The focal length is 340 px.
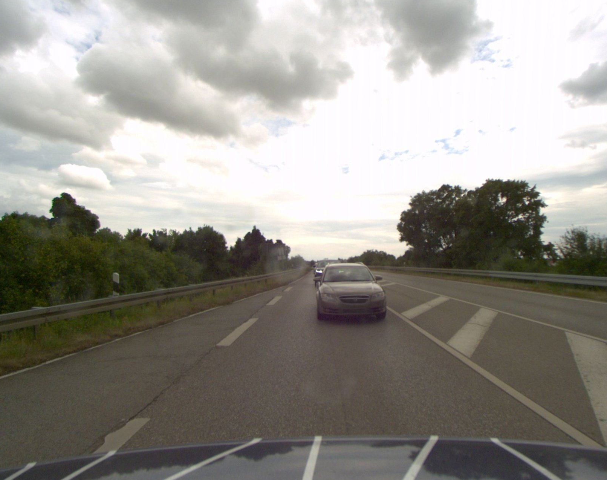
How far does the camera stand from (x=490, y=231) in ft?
103

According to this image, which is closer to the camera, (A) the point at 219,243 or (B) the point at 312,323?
(B) the point at 312,323

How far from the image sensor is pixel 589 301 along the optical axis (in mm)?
11125

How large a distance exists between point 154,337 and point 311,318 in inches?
159

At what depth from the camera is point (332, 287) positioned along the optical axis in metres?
9.16

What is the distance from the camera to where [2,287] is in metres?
15.0

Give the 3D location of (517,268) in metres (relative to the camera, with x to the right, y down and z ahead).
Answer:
(13.15, 1.74, 20.34)

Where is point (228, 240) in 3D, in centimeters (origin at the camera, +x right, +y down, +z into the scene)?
(-1252, 22, 5877)

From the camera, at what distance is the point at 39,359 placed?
6.03 metres

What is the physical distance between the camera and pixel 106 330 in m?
7.90

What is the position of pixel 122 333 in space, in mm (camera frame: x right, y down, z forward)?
(-3992, 2076, 7680)

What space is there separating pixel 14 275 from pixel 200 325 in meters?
12.0

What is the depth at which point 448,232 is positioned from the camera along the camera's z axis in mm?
36866

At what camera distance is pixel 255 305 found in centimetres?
1294

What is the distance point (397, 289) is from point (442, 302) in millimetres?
5533

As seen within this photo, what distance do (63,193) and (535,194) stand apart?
37287mm

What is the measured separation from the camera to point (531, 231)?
1039 inches

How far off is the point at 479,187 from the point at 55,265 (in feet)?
101

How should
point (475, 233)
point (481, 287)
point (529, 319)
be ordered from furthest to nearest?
point (475, 233) > point (481, 287) > point (529, 319)

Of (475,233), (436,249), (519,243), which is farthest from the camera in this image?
(436,249)

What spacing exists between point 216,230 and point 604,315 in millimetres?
54241

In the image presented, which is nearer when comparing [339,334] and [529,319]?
[339,334]

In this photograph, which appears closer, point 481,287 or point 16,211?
point 481,287
